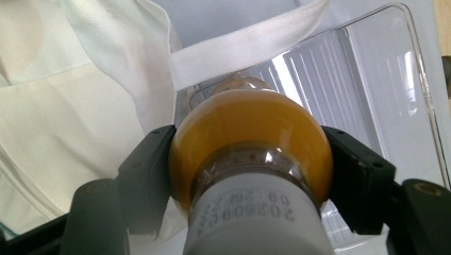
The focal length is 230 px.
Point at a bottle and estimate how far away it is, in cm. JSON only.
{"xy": [251, 154], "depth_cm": 7.0}
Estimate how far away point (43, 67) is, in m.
0.240
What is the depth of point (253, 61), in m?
0.146
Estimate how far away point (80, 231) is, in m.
0.052
